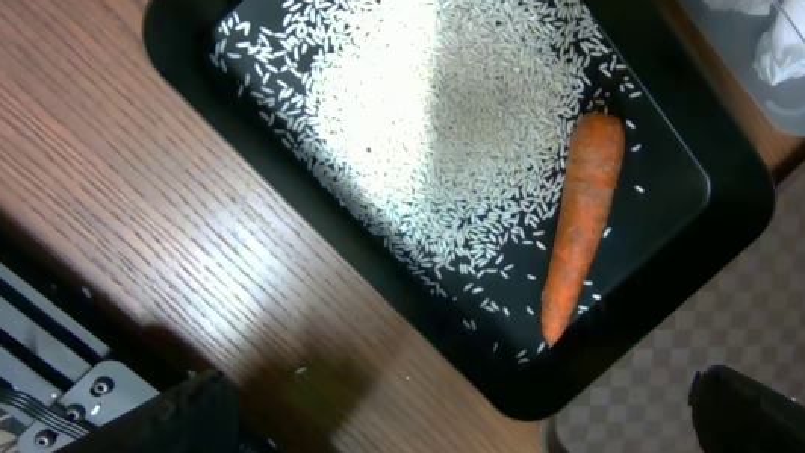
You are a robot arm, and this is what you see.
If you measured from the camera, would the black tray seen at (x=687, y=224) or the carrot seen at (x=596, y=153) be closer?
That would be the carrot.
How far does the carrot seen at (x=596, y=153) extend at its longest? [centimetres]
I'd guess 12 centimetres.
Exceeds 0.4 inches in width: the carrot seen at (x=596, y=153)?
yes
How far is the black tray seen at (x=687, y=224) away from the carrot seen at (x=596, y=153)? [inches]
roughly 3 inches
